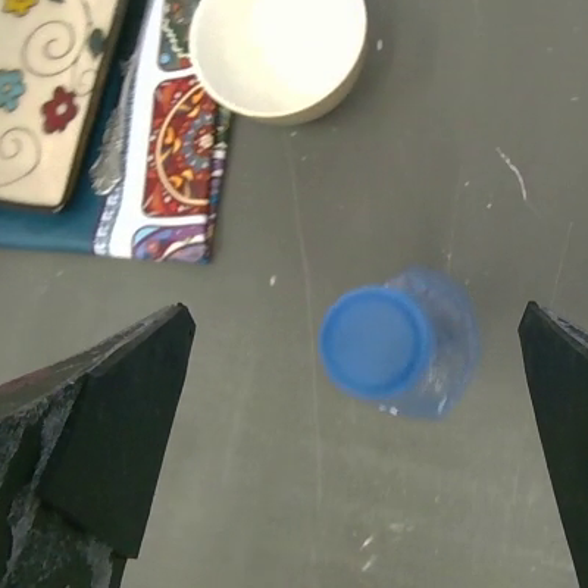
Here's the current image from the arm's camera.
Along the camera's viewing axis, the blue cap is 16 centimeters out.
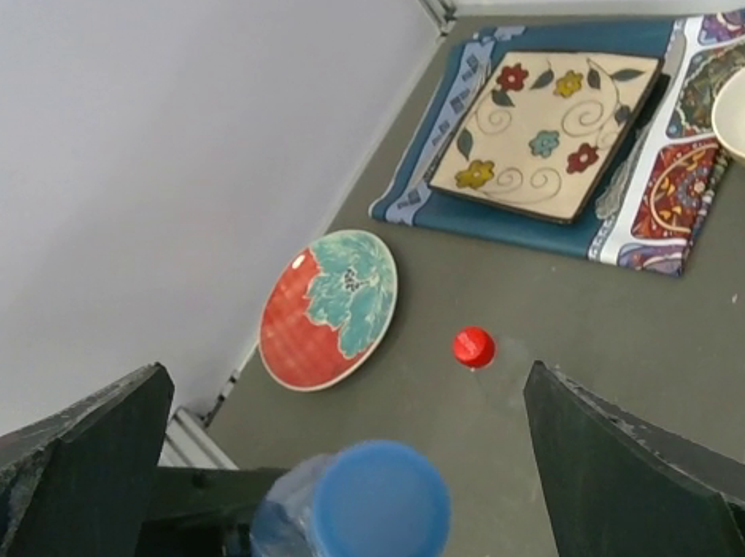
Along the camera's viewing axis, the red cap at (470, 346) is 46 centimeters out.
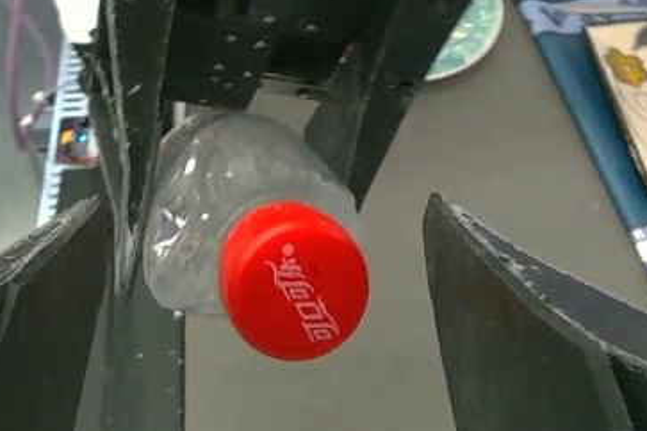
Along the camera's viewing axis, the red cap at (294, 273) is 14 centimeters out.
